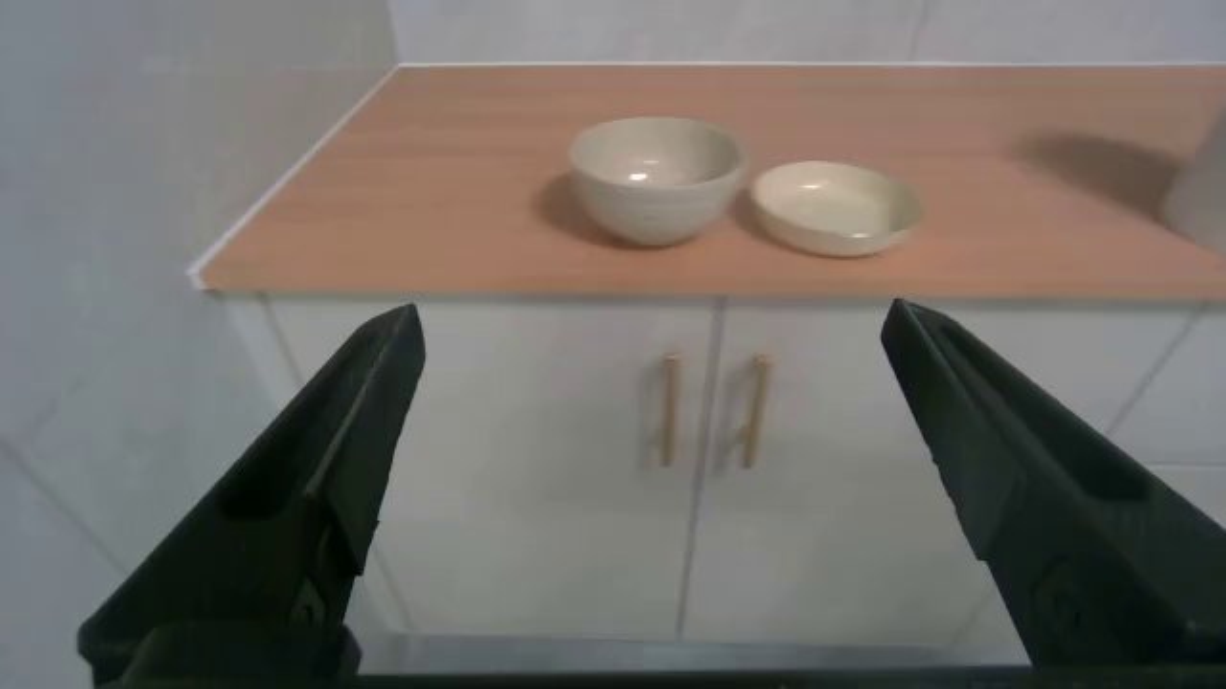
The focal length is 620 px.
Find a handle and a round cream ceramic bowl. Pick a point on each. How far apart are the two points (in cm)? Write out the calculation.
Handle: at (763, 364), depth ≈ 52.2 cm
Round cream ceramic bowl: at (658, 165), depth ≈ 53.9 cm
Difference across the image ≈ 19.3 cm
Depth difference = 53.9 - 52.2 = 1.7 cm
Distance = sqrt(difference across the image^2 + depth difference^2) = sqrt(19.3^2 + 1.7^2) = 19.4 cm
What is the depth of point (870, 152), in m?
0.652
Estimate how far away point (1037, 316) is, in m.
0.495
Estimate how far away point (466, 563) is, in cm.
76.2
